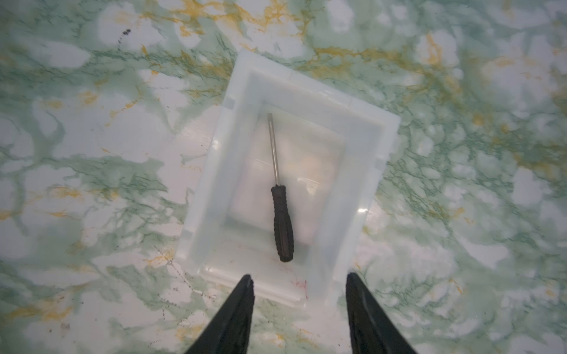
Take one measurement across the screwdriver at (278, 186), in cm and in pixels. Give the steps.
True size ≈ 14.3 cm
Edges: (271, 114), (286, 261)
Size in the image = √((286 − 271)² + (261 − 114)²) = 148 px
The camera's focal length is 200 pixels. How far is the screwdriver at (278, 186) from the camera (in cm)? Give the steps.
Distance = focal length × true size / size in the image = 200 × 14.3 / 148 = 19.3 cm
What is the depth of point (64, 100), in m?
0.190
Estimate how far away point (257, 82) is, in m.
0.137
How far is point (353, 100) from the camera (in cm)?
13.3
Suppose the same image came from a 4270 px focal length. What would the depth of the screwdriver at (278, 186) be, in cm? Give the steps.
Distance = focal length × true size / size in the image = 4270 × 14.3 / 148 = 412.6 cm
